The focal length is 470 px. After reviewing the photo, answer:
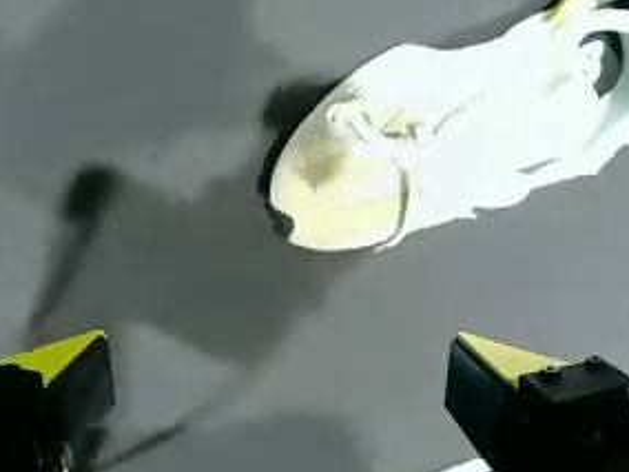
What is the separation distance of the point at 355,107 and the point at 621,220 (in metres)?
0.282

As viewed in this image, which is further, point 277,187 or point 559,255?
point 559,255

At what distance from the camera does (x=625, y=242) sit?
1.185 ft

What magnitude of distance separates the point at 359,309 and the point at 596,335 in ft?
0.803

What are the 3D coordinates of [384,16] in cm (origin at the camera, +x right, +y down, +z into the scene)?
(4.9, -14.9, 29.3)

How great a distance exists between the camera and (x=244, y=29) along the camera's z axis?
29.2 centimetres

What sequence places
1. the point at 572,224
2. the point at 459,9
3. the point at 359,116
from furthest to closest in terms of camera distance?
the point at 572,224 → the point at 459,9 → the point at 359,116

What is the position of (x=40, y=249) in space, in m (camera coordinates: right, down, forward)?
(-0.220, 0.017, 0.334)

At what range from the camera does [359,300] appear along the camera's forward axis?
35.9 centimetres

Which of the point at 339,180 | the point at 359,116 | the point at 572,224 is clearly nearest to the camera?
the point at 359,116

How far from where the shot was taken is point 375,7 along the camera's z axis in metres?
0.291

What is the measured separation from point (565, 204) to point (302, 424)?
0.292m

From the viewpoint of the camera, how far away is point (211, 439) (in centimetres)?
40.1

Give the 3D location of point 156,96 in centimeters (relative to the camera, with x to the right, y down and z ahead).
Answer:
(-11.0, -9.5, 30.3)

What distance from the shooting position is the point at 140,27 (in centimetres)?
28.6

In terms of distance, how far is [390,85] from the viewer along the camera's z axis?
25.4 centimetres

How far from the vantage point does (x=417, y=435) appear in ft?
1.349

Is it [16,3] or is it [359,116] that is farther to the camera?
[16,3]

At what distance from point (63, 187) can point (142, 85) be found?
102 millimetres

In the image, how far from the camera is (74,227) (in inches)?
12.99

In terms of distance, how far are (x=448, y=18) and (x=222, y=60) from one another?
0.531 feet

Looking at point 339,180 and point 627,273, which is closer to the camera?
point 339,180

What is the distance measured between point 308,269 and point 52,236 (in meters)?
0.205
